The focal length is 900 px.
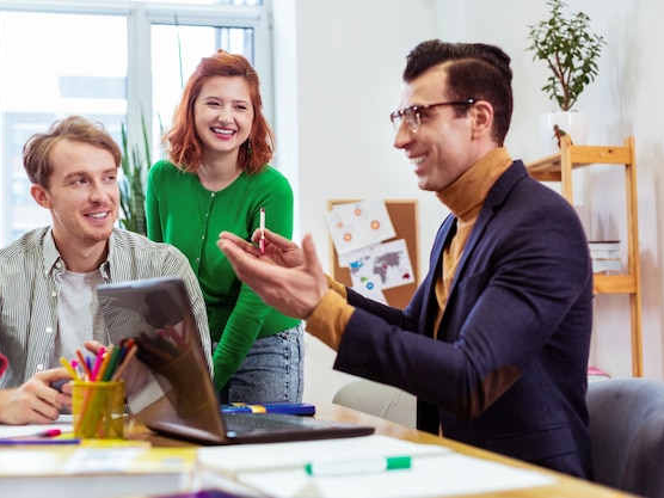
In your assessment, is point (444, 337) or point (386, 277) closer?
point (444, 337)

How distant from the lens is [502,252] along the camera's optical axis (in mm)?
1430

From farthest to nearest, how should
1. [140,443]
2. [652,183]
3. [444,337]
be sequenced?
[652,183], [444,337], [140,443]

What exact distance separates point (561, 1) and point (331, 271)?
1517 millimetres

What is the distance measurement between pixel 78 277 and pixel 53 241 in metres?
0.10

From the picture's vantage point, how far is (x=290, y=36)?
14.0 feet

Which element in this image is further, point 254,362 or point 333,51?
point 333,51

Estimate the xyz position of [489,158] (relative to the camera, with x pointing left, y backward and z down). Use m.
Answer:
(-0.28, -1.62, -0.16)

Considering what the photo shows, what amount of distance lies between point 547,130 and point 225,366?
166 cm

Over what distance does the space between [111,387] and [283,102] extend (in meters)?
3.21

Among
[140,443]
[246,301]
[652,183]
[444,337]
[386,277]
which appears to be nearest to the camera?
[140,443]

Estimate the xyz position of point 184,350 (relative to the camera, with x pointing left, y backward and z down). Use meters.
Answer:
(0.20, -1.20, 0.14)

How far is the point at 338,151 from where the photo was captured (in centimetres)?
417

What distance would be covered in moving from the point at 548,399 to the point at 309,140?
2871 mm

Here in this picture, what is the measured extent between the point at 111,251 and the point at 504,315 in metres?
1.05

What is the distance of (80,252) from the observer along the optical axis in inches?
80.5

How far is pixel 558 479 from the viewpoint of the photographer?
3.06 ft

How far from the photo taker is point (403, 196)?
13.9 ft

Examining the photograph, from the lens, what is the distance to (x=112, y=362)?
136 centimetres

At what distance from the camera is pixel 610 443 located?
139cm

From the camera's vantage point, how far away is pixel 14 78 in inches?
174

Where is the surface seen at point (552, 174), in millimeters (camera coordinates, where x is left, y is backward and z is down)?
(-845, -3456, -284)

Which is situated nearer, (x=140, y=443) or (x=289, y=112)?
(x=140, y=443)
